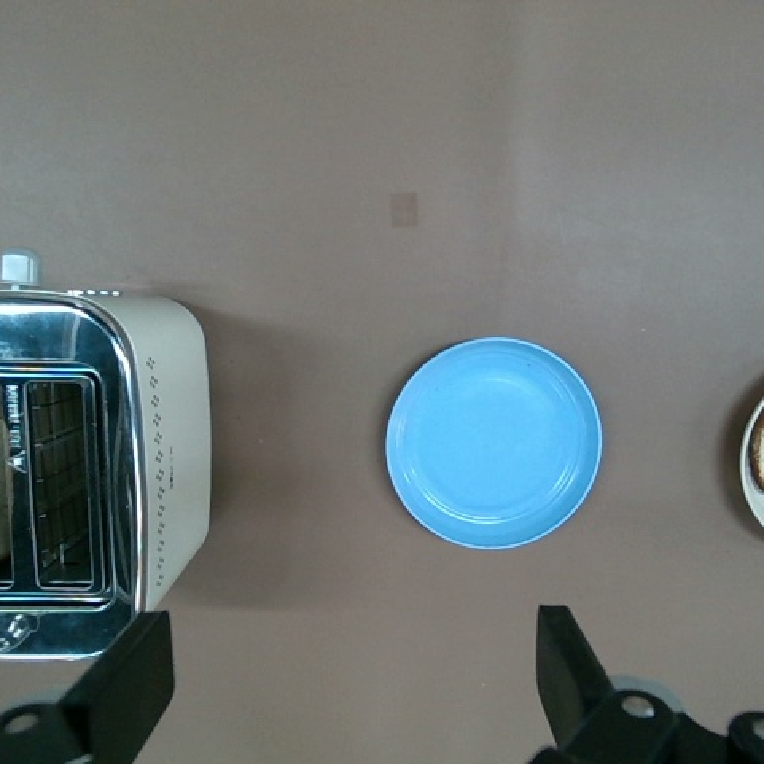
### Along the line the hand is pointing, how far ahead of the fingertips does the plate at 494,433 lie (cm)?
around 41.4 cm

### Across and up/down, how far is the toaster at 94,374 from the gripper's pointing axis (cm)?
left: 18.1 cm / up: 5.1 cm

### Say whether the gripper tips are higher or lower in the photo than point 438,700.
higher

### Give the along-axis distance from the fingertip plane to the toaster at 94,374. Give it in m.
around 0.227 m

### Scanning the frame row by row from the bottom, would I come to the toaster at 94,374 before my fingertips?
no

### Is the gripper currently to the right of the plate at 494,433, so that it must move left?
no

